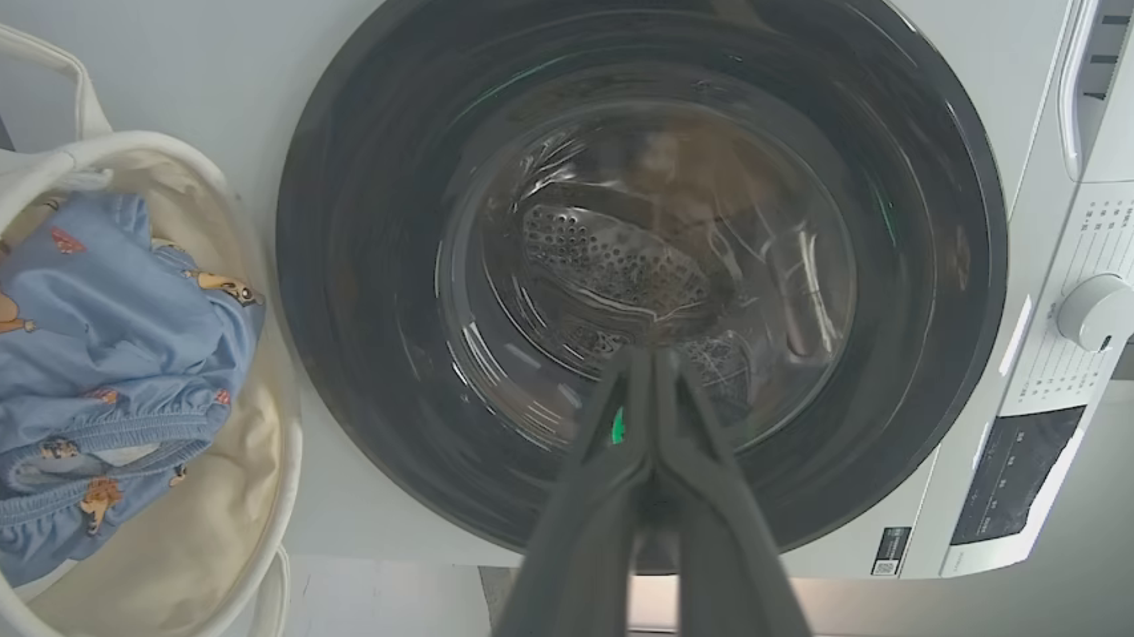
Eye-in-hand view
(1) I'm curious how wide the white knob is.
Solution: Approximately 2 in.
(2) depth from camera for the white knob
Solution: Approximately 18 in.
